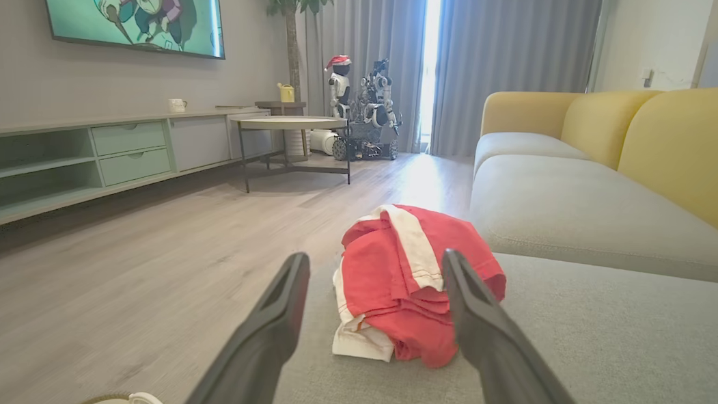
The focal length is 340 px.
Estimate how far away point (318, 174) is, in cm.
275.3
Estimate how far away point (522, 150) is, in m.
1.789
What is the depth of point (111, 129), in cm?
163.5
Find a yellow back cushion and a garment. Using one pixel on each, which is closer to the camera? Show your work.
Yellow back cushion: at (717, 140), depth ≈ 85.1 cm
Garment: at (392, 301), depth ≈ 31.4 cm
Depths: 31.4 < 85.1
Closer to the camera: garment
